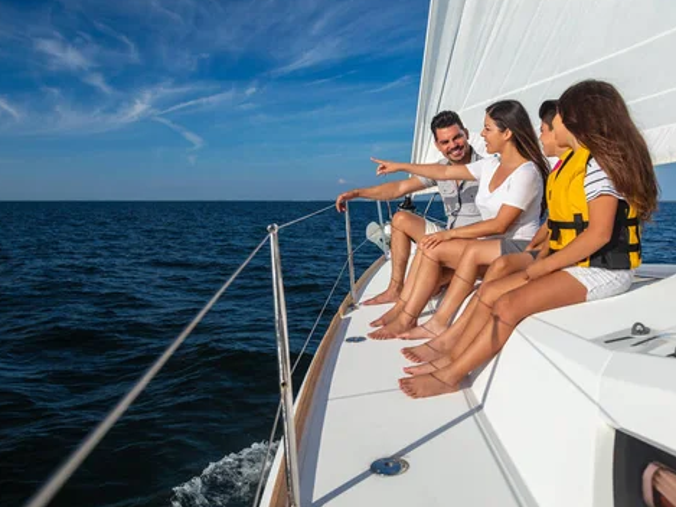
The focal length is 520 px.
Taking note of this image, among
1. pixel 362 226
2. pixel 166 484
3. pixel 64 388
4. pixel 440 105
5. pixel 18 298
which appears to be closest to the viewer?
pixel 166 484

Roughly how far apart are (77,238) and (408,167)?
20600 millimetres

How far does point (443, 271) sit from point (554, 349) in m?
1.47

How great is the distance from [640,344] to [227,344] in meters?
4.56

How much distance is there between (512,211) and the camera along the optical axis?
2.36 meters

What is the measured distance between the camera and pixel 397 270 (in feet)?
10.5

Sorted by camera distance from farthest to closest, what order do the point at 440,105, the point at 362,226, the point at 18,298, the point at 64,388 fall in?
the point at 362,226, the point at 18,298, the point at 64,388, the point at 440,105

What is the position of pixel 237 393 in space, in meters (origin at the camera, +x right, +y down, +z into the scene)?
(-0.82, 1.15, 4.22)

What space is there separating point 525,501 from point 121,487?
8.22 feet

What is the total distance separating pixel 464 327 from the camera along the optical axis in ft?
6.77

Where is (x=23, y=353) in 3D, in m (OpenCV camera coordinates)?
(-3.28, 1.05, 5.42)

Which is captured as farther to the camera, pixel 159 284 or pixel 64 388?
pixel 159 284

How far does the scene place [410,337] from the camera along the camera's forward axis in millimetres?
2534

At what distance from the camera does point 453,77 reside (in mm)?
3376

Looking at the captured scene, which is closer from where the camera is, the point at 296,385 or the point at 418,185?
the point at 418,185

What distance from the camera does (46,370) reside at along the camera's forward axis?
4.93m

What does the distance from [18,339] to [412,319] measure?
5.23m

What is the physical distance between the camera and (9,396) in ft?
14.1

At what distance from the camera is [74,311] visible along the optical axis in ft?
23.5

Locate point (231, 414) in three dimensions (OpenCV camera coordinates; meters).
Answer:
(-0.79, 1.20, 3.84)

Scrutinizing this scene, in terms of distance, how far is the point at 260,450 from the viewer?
131 inches

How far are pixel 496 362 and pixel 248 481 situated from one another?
1.83 metres

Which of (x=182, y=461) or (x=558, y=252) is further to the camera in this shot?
(x=182, y=461)
